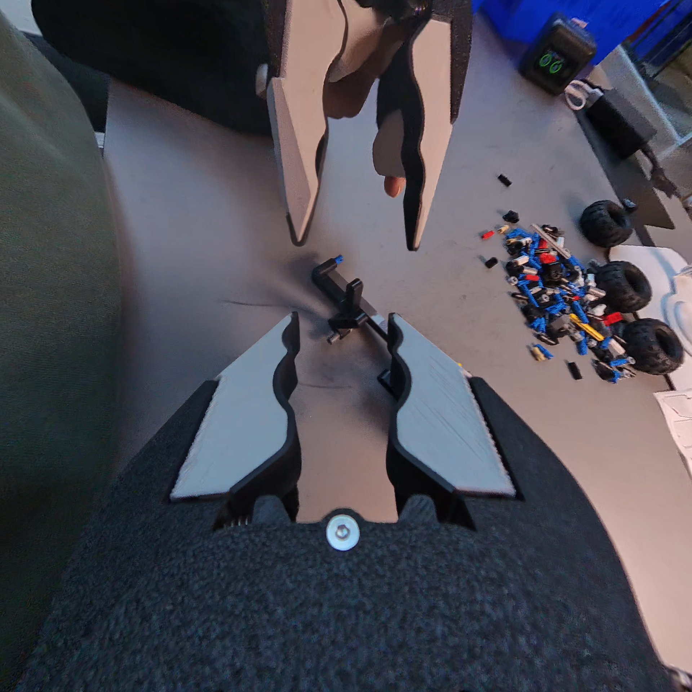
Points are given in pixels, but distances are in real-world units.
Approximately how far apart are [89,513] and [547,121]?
0.627 meters

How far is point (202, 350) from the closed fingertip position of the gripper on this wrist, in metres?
0.086

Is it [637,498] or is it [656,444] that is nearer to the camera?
[637,498]

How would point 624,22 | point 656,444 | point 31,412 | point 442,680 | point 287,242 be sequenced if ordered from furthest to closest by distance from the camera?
point 624,22
point 656,444
point 287,242
point 31,412
point 442,680

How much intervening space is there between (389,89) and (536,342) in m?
0.224

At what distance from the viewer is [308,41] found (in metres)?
0.119

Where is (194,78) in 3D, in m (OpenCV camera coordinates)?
(-0.109, -0.192, 0.208)

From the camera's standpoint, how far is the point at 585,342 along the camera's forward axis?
276 millimetres

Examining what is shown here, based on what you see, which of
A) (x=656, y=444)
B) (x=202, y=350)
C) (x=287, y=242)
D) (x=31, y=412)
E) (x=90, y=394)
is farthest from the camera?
(x=656, y=444)

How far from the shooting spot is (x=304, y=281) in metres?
0.204

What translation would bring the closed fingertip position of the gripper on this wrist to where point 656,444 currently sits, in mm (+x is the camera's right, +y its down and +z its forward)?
(284, 104, 113)

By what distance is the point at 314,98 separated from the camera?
125 millimetres

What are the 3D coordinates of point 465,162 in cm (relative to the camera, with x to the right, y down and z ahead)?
(13.0, -19.9, 31.5)

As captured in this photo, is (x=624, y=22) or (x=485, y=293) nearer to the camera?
(x=485, y=293)

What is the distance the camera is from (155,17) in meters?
0.210

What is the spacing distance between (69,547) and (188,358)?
0.091 meters

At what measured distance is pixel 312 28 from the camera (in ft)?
0.388

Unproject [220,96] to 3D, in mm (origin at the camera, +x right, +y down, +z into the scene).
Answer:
(-92, -183, 213)

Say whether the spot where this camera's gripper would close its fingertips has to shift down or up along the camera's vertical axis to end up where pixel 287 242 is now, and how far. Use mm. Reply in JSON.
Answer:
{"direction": "up", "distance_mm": 61}

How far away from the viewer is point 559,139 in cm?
40.5

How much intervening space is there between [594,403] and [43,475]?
1.201 feet

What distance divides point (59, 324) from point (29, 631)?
11.7 cm

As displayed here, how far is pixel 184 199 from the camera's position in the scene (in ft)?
0.637

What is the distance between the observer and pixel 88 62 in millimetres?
199

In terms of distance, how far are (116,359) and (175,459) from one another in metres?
0.115

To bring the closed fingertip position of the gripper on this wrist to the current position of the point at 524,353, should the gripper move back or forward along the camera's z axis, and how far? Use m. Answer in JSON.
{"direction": "forward", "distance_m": 0.097}

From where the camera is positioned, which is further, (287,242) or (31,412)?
(287,242)
